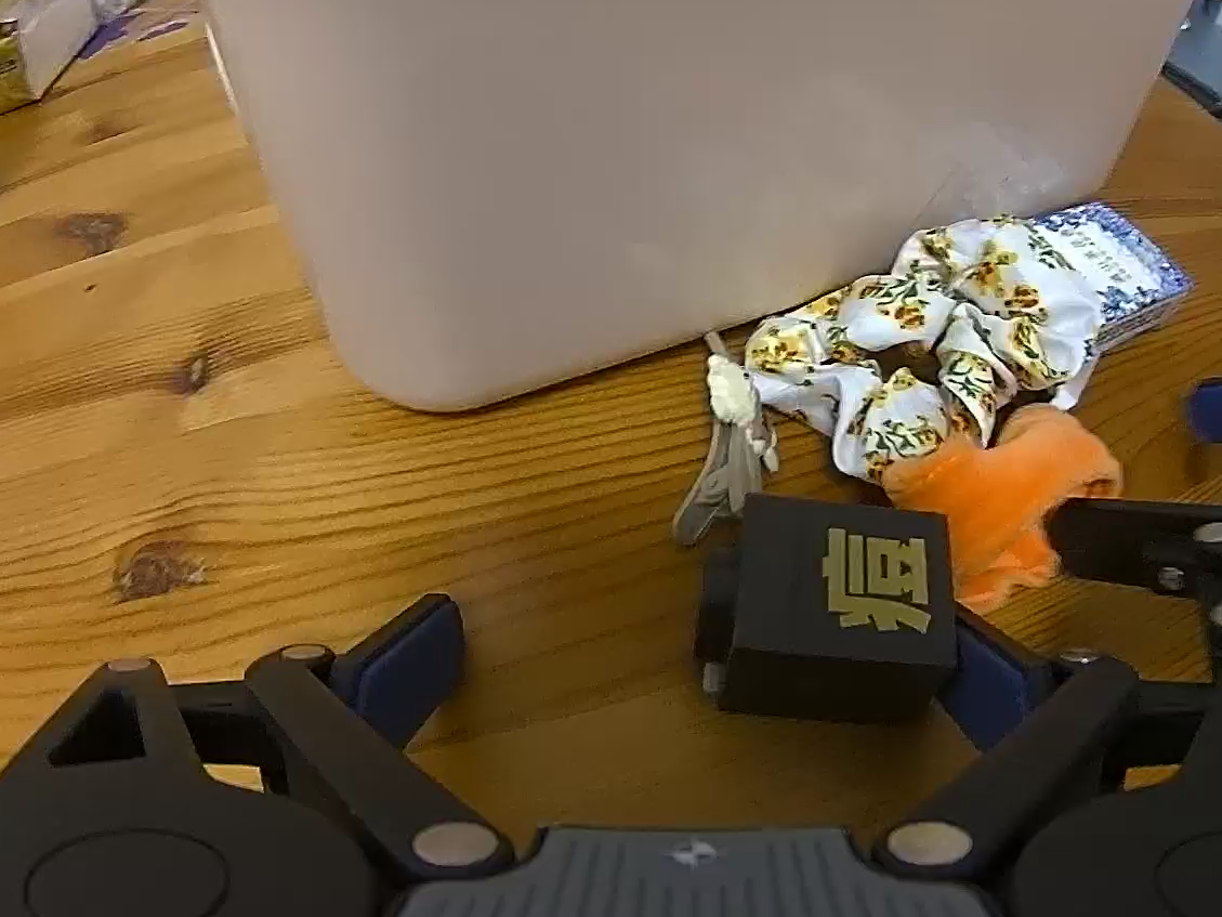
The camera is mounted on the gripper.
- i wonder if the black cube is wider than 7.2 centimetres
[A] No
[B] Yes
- [A] No
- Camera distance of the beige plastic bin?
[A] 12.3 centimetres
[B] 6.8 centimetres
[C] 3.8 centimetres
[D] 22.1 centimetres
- [A] 12.3 centimetres
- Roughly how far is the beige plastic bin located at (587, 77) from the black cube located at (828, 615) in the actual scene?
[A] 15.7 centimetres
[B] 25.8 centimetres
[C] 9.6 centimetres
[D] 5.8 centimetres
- [C] 9.6 centimetres
